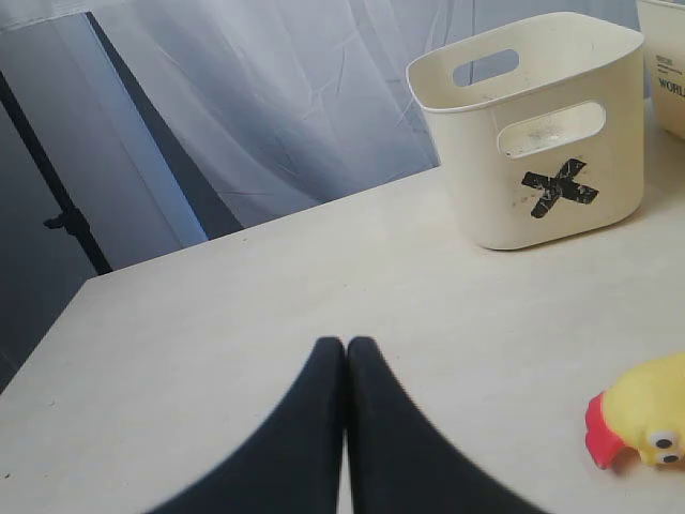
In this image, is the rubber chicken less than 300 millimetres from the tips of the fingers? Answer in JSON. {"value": true}
